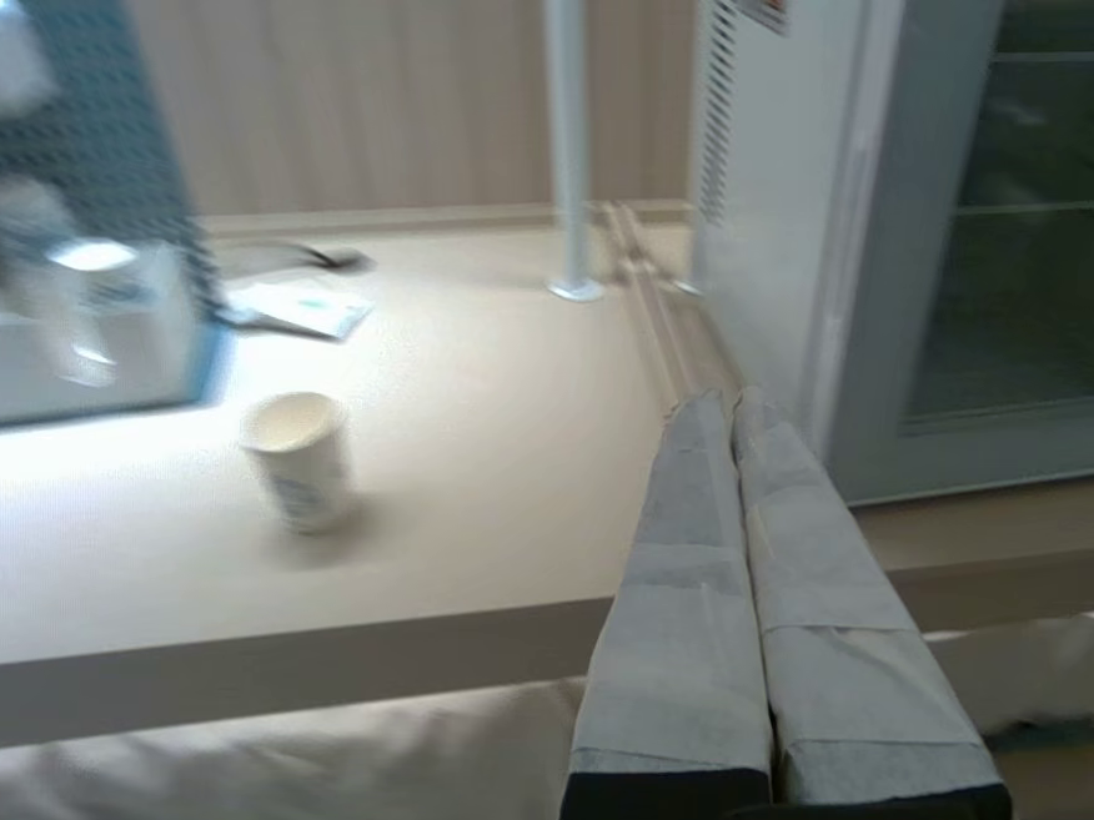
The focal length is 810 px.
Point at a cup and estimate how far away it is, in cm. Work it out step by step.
Position in the image: (294, 422)
Edge pixels: (290, 394), (298, 532)
Size in the image = sqrt((298 - 290)^2 + (532 - 394)^2) = 138 px
Physical size ≈ 10.6 cm
Distance from the camera = focal length * physical size / size in the image = 810 * 10.6 / 138 = 62.2 cm
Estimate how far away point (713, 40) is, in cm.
77.1
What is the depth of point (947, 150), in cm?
47.8
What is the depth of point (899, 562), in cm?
62.9
